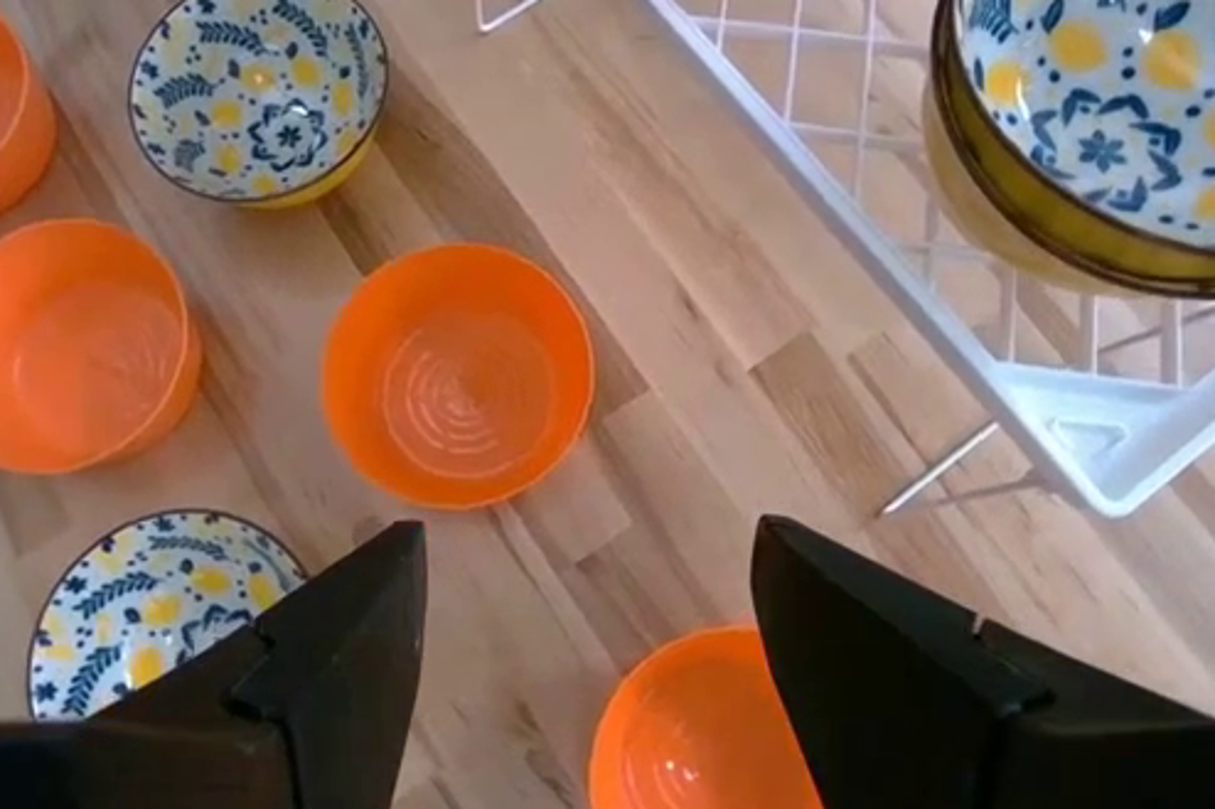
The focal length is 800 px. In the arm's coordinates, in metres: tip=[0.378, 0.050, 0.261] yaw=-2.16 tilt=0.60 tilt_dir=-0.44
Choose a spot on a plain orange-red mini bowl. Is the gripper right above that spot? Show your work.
Plain orange-red mini bowl: pixel (702, 790)
Going straight down, the gripper lands at: (606, 590)
Offset right in the picture ≈ 0.042 m
Offset up in the picture ≈ -0.088 m
Picture right, in the arm's axes = (cos(yaw), sin(yaw)) = (cos(-2.16), sin(-2.16)) = (-0.556, -0.831)
Picture up, in the arm's axes = (-sin(yaw), cos(yaw)) = (0.831, -0.556)
Move = offset right × picture right + offset up × picture up = 0.042 × (-0.556, -0.831) + (-0.088) × (0.831, -0.556) = (-0.096, 0.014) m
New position = tip + move = (0.378, 0.050) + (-0.096, 0.014) = (0.282, 0.064) m
Distance to move = √((-0.096)² + 0.014²) = 0.097 m
Lined up (within 0.02 m)? 0.097 ≥ 0.02, so no
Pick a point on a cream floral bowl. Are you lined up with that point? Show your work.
Cream floral bowl: pixel (1130, 67)
Going straight down, the gripper lands at: (606, 590)
Offset right in the picture ≈ 0.155 m
Offset up in the picture ≈ 0.146 m
Picture right, in the arm's axes = (cos(yaw), sin(yaw)) = (cos(-2.16), sin(-2.16)) = (-0.556, -0.831)
Picture up, in the arm's axes = (-sin(yaw), cos(yaw)) = (0.831, -0.556)
Move = offset right × picture right + offset up × picture up = 0.155 × (-0.556, -0.831) + 0.146 × (0.831, -0.556) = (0.035, -0.210) m
New position = tip + move = (0.378, 0.050) + (0.035, -0.210) = (0.413, -0.160) m
Distance to move = √(0.035² + (-0.210)²) = 0.213 m
Lined up (within 0.02 m)? 0.213 ≥ 0.02, so no
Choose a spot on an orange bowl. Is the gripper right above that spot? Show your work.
Orange bowl: pixel (456, 360)
Going straight down, the gripper lands at: (606, 590)
Offset right in the picture ≈ -0.072 m
Offset up in the picture ≈ 0.111 m
Picture right, in the arm's axes = (cos(yaw), sin(yaw)) = (cos(-2.16), sin(-2.16)) = (-0.556, -0.831)
Picture up, in the arm's axes = (-sin(yaw), cos(yaw)) = (0.831, -0.556)
Move = offset right × picture right + offset up × picture up = -0.072 × (-0.556, -0.831) + 0.111 × (0.831, -0.556) = (0.132, -0.002) m
New position = tip + move = (0.378, 0.050) + (0.132, -0.002) = (0.510, 0.048) m
Distance to move = √(0.132² + (-0.002)²) = 0.132 m
Lined up (within 0.02 m)? 0.132 ≥ 0.02, so no
